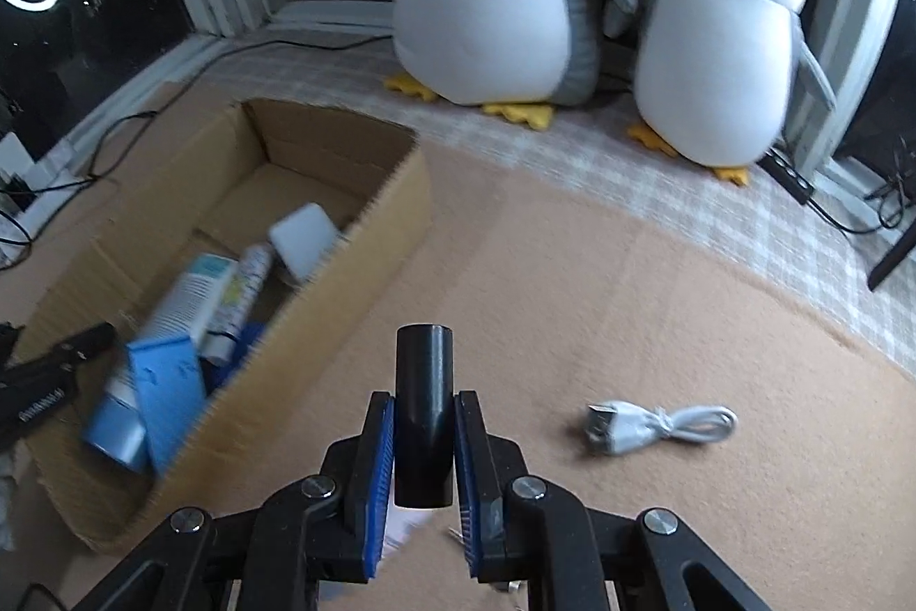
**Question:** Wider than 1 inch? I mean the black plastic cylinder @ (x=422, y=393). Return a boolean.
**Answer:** false

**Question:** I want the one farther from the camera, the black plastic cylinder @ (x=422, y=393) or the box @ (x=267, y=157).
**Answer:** the box

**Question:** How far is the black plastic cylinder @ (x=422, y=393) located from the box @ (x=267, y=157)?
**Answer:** about 0.271 meters

